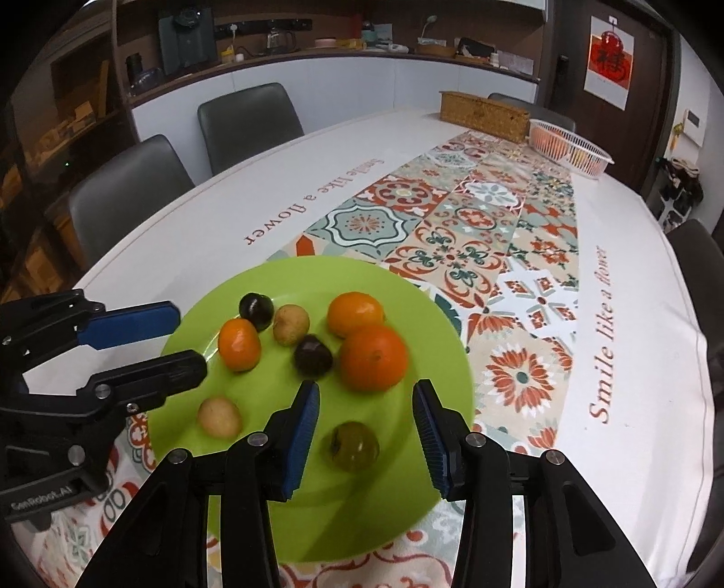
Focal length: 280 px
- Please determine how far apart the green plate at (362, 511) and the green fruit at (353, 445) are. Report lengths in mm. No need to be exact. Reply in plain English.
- I get 38 millimetres.
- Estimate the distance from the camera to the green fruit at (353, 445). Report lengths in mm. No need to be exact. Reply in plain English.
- Its depth is about 128 millimetres.
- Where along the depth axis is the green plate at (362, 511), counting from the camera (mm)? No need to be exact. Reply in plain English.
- Around 117 millimetres.
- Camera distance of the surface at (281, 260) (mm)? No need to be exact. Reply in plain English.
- That's 225 millimetres.
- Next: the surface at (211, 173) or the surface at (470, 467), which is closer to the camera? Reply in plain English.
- Going with the surface at (470, 467).
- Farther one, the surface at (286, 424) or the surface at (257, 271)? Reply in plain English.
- The surface at (257, 271) is deeper.
